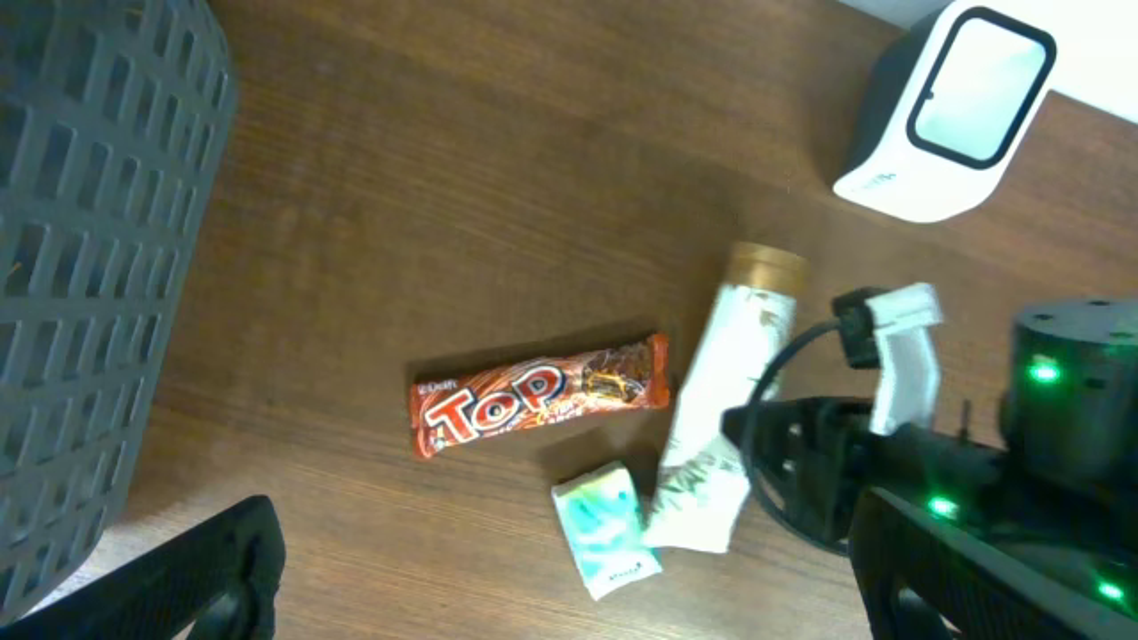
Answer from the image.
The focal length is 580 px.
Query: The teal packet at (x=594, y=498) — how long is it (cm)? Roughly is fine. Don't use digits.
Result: Eight centimetres.
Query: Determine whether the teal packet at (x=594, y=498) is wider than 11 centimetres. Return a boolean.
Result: False
